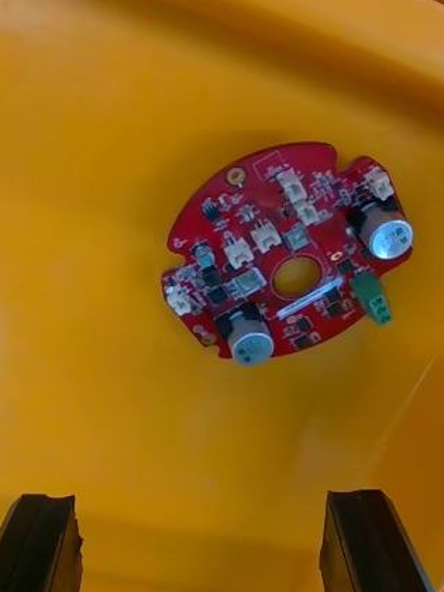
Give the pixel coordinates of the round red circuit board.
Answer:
(288, 250)

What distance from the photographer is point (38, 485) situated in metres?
0.259

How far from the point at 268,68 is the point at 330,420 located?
158 millimetres

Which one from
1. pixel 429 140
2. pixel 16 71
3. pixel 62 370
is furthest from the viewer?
pixel 62 370

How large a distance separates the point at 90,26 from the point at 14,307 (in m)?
0.108

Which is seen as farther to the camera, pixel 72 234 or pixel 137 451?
pixel 137 451

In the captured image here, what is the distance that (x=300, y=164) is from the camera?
0.184 m

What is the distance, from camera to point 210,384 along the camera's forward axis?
9.49 inches

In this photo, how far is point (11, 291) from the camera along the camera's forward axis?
21.0cm

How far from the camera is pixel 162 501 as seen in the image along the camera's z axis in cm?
27.1

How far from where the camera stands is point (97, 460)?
255 mm

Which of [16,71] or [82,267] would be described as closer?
[16,71]

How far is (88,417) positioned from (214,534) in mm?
96

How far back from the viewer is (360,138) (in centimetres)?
19.5

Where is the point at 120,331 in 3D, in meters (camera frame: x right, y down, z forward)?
(-0.041, 0.014, 0.224)

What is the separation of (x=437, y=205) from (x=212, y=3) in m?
0.121

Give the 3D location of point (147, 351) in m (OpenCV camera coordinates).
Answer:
(-0.031, 0.023, 0.230)

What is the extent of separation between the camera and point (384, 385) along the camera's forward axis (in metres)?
0.252
